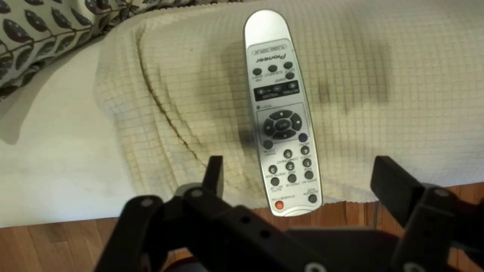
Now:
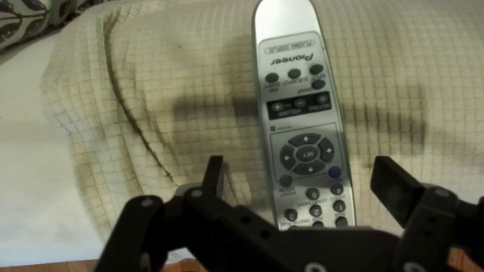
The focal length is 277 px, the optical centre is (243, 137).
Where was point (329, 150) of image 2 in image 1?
[298, 122]
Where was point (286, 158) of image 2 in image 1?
[268, 127]
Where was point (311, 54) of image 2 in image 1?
[284, 54]
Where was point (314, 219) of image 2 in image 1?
[289, 172]
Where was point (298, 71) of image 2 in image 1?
[275, 66]
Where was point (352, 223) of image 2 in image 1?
[316, 177]
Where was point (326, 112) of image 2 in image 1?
[296, 95]
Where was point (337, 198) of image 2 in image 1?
[305, 157]
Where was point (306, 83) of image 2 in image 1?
[281, 75]
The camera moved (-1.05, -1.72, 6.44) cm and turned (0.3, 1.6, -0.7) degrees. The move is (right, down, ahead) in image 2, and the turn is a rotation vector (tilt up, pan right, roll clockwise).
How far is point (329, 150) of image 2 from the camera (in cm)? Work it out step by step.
In image 1: (298, 122)
Lens distortion: small
Without the rotation = (298, 122) rotated by (-0.3, -1.6, 0.7) degrees = (290, 124)
Disparity in x = 290 - 329 = -39 px
Pixels from centre = 290 - 243 = 47 px
Depth = (focal length * move right - pixels from centre * move ahead) / disparity = (277 * (-1.05) - 47 * 6.44) / (-39) = (-290.85 - 302.68) / (-39) = -593.53 / (-39) = 15.2 cm
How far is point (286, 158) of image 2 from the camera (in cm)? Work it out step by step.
In image 1: (268, 127)
Lens distortion: small
Without the rotation = (268, 127) rotated by (-0.3, -1.6, 0.7) degrees = (260, 129)
Disparity in y = 129 - 158 = -29 px
Pixels from centre = 129 - 137 = -8 px
Depth = (focal length * move down - pixels from centre * move ahead) / disparity = (277 * (-1.72) - (-8) * 6.44) / (-29) = (-476.44 - (-51.52)) / (-29) = -424.92 / (-29) = 14.7 cm
